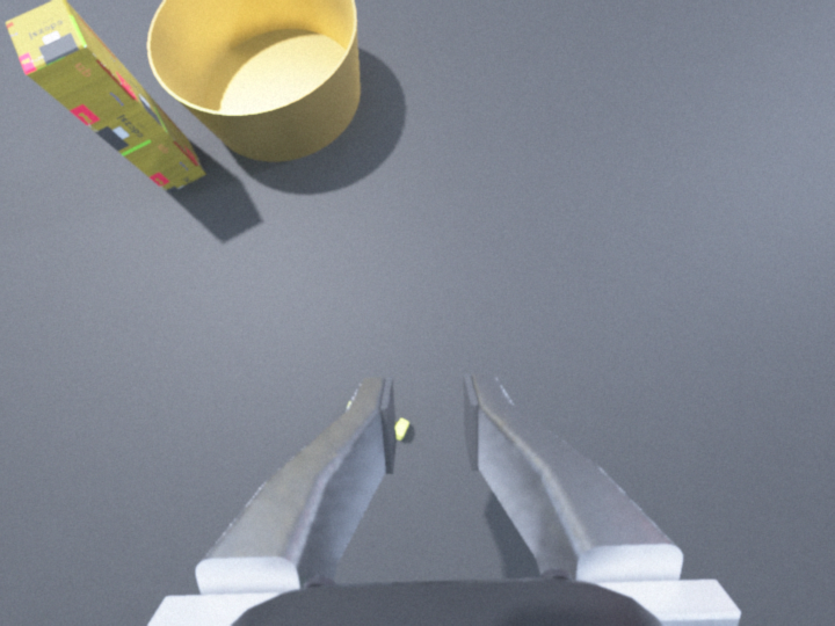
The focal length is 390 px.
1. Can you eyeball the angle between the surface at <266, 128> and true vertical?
Approx. 8°
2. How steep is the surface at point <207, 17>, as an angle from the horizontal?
Approx. 82°
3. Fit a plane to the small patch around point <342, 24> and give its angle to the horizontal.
Approx. 82°
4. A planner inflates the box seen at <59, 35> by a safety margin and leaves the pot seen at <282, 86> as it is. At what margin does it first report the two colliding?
Approx. 12 mm
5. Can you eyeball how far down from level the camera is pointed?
Approx. 75°
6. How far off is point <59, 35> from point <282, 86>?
Approx. 130 mm
